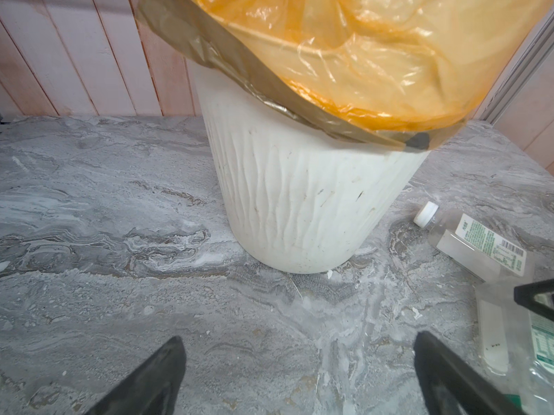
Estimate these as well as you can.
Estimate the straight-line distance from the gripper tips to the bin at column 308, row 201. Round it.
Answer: 5 in
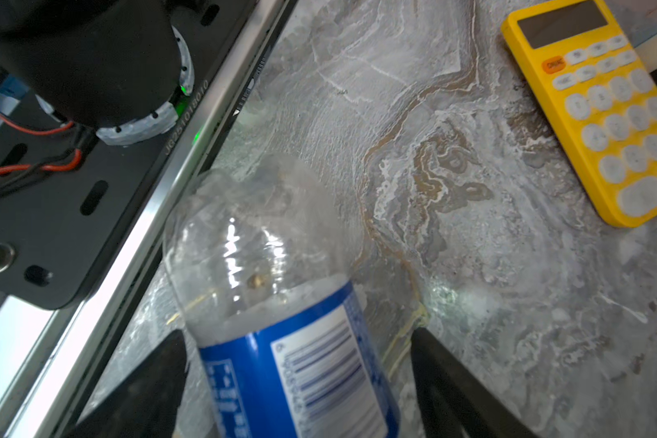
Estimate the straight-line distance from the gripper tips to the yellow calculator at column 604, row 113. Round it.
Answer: 9 in
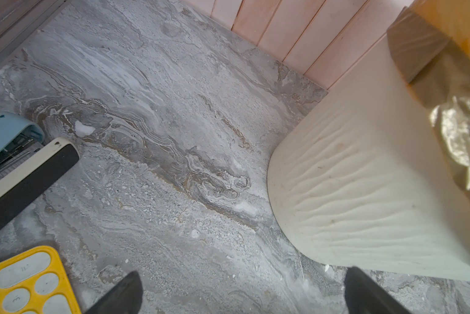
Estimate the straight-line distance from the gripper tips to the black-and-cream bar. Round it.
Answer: 8 in
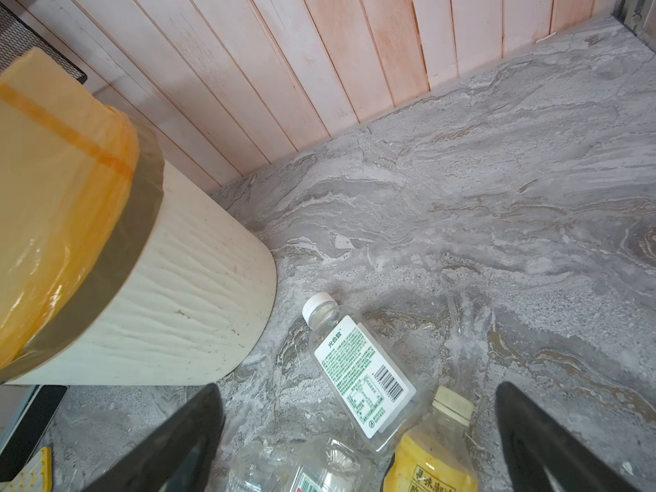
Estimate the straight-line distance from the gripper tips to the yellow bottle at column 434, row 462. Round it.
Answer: 6 in
